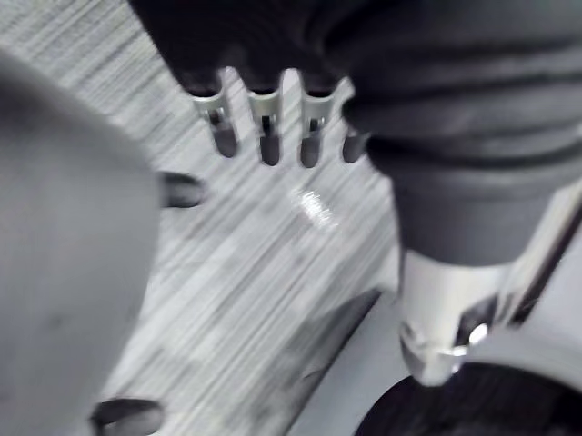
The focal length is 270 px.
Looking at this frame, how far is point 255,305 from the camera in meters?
0.592

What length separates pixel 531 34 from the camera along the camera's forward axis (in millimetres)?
64

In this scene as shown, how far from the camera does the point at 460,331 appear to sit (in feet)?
0.420

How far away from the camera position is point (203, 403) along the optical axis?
552mm

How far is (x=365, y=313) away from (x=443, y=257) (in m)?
0.629

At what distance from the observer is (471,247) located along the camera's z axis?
0.103m

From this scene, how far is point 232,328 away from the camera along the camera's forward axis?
1.885 feet

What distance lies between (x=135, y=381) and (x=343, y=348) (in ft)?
1.455

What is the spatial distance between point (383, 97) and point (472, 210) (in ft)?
0.159

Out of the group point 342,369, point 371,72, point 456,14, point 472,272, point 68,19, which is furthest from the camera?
point 342,369

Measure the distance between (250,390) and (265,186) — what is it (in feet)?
1.439

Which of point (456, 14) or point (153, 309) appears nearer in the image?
point (456, 14)

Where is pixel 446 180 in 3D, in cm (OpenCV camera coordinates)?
(4.9, -1.5, 9.0)

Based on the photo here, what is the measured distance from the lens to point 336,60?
0.309 ft

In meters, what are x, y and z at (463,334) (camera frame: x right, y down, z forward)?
(0.078, 0.052, 0.129)

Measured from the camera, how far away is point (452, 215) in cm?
9.9

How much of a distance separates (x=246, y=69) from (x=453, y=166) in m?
0.101

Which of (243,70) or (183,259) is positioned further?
(183,259)

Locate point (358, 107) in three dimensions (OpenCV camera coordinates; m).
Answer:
(0.021, -0.041, 0.097)

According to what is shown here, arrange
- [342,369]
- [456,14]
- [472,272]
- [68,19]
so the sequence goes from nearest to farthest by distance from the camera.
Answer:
1. [456,14]
2. [472,272]
3. [68,19]
4. [342,369]

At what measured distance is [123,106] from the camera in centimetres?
49.6

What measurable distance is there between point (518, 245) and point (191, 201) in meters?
0.530
